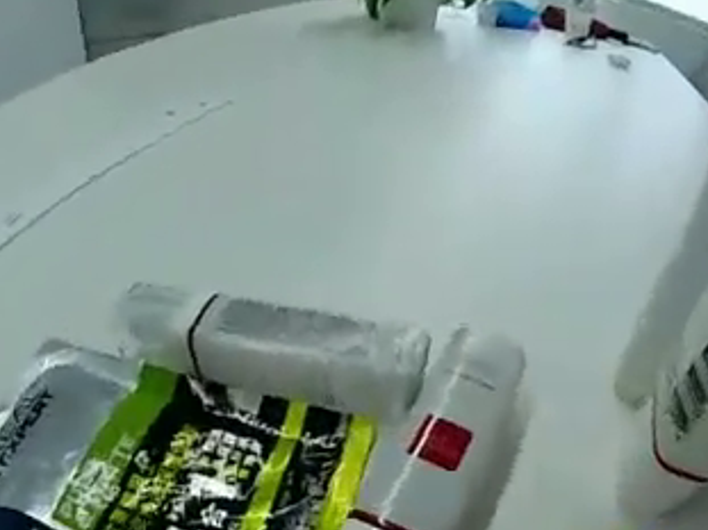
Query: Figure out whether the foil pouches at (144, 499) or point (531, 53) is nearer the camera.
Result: The foil pouches at (144, 499).
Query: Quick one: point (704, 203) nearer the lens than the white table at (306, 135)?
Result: Yes.
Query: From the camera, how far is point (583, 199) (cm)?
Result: 31.2 cm.
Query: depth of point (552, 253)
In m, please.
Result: 0.255 m.
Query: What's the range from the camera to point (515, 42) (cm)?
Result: 86.5 cm.
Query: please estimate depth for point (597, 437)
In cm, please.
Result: 15.9 cm.
